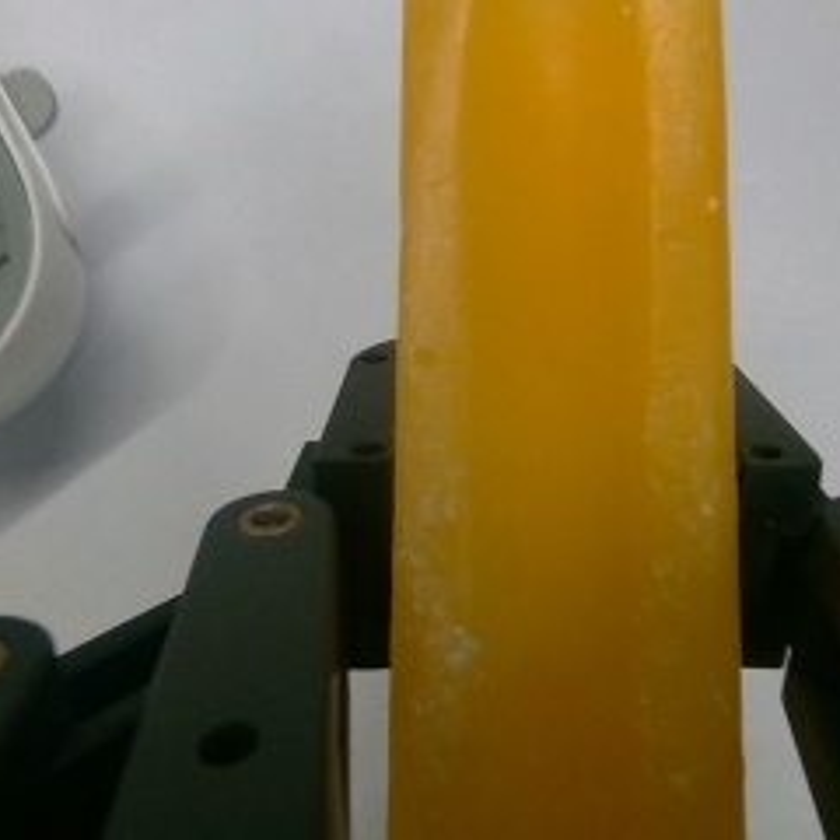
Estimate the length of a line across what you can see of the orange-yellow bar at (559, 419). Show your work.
True size ≈ 3.2 cm
Edges: (400, 419), (729, 419)
Apparent size = 729 - 400 = 329 px
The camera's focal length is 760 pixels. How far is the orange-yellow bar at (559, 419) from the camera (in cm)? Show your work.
Depth = focal length × true size / apparent size = 760 × 3.2 / 329 = 7.4 cm
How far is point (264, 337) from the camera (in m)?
0.218
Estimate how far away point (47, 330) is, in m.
0.172
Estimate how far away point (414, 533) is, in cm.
7.3
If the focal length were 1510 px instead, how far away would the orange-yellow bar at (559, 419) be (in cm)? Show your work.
Depth = focal length × true size / apparent size = 1510 × 3.2 / 329 = 14.7 cm
